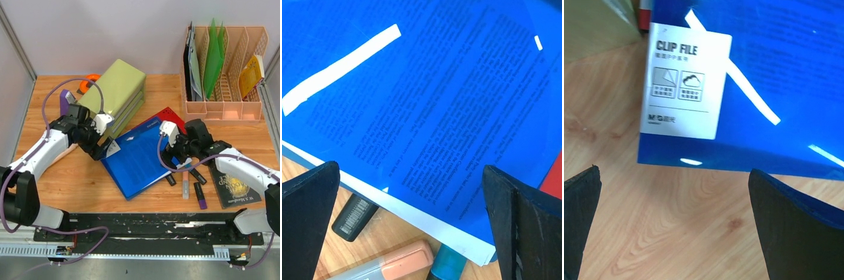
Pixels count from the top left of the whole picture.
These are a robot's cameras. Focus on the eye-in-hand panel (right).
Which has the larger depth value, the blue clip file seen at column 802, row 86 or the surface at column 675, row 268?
the surface at column 675, row 268
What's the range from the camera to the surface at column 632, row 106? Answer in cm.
21.3 centimetres
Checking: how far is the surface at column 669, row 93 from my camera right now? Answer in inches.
6.8 inches
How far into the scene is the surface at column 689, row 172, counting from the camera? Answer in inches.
9.3 inches
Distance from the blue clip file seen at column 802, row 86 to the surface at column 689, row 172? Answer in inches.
4.6 inches
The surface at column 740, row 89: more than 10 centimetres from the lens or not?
yes
